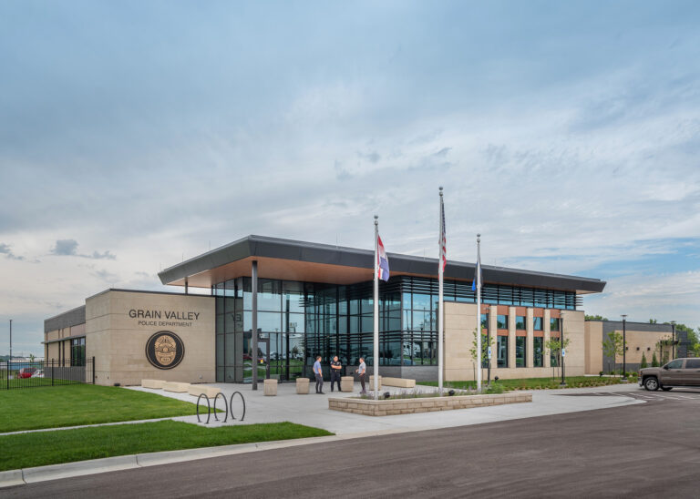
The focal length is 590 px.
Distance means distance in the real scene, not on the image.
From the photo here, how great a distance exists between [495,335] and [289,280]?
46.5 feet

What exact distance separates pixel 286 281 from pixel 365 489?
28437 millimetres

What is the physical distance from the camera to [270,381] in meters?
25.8

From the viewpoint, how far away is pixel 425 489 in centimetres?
914

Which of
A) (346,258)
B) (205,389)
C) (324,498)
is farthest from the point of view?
(346,258)

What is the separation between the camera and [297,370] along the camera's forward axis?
36750mm

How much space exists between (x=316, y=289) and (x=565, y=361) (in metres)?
19.5

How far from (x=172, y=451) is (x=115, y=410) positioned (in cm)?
910

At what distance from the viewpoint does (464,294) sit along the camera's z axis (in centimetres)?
3919

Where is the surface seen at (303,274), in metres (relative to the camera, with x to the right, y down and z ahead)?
(-2.80, 1.50, 35.28)

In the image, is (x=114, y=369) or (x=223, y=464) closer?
(x=223, y=464)

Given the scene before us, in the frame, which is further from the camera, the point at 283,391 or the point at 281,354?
the point at 281,354

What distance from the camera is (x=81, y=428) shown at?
15305 mm

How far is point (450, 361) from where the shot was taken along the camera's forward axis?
36406 mm

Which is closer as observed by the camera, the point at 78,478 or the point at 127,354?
the point at 78,478

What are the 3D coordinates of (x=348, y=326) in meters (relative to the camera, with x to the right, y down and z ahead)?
(-0.09, 5.01, 38.47)

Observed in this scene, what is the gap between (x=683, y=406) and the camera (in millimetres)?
21984

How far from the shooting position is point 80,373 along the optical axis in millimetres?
39938

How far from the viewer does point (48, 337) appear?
183 ft

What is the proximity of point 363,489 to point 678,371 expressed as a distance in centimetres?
2638

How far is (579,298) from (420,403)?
102ft

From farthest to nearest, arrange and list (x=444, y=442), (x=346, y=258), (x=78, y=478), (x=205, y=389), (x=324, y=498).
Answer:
1. (x=346, y=258)
2. (x=205, y=389)
3. (x=444, y=442)
4. (x=78, y=478)
5. (x=324, y=498)

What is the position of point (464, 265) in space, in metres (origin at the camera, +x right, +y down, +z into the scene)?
(7.09, 0.99, 36.66)
